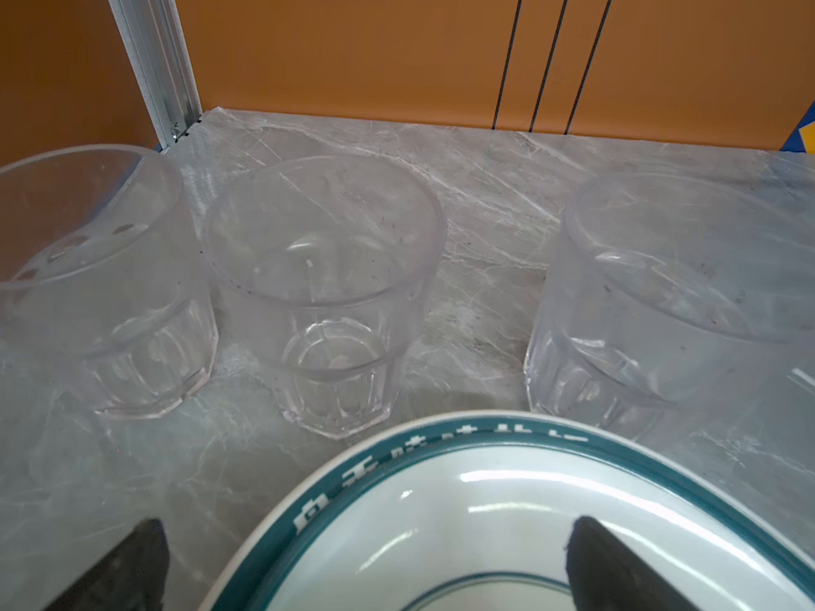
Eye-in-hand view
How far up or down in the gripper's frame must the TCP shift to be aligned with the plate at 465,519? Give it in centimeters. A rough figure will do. 3 down
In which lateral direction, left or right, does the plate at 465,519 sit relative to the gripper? right
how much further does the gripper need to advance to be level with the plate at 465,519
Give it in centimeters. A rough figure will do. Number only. 3
